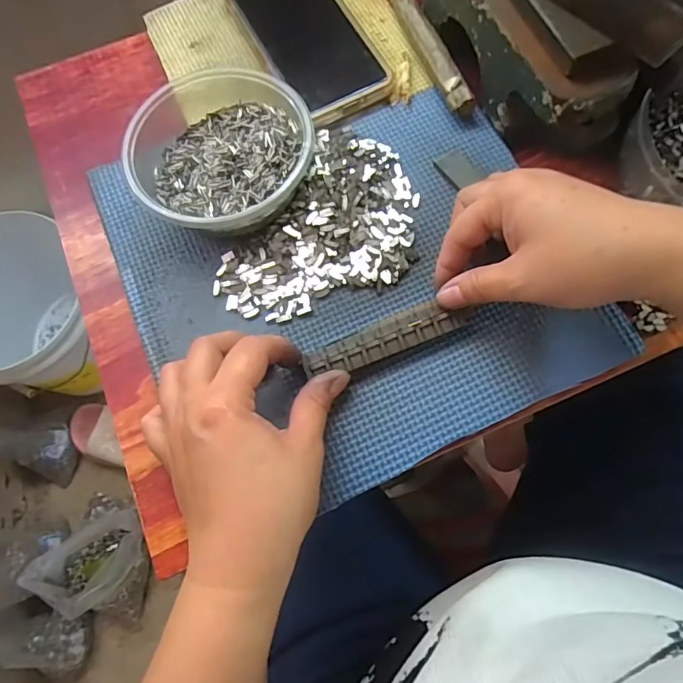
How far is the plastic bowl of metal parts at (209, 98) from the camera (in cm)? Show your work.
Endpoints: (120, 150), (314, 150)
True size ≈ 12.6 cm
Size in pixels = 314 − 120 = 194 px
Focal length ≈ 500 px
Distance = focal length × true size / size in pixels = 500 × 12.6 / 194 = 32.5 cm
